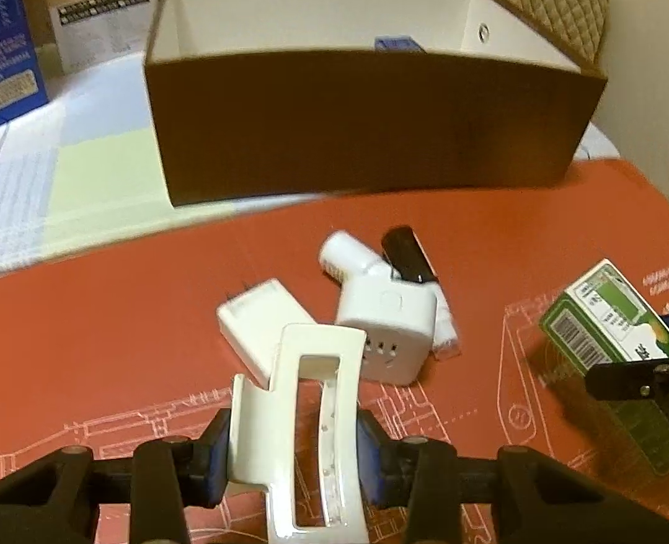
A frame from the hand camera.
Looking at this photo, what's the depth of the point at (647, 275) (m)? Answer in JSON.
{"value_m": 0.334}
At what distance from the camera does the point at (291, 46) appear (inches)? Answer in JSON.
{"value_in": 18.8}
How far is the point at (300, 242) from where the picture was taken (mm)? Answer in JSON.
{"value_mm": 317}
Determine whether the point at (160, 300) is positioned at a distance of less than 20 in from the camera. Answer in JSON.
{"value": true}
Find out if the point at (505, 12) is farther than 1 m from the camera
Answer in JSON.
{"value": false}
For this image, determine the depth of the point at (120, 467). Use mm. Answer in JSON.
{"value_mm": 87}
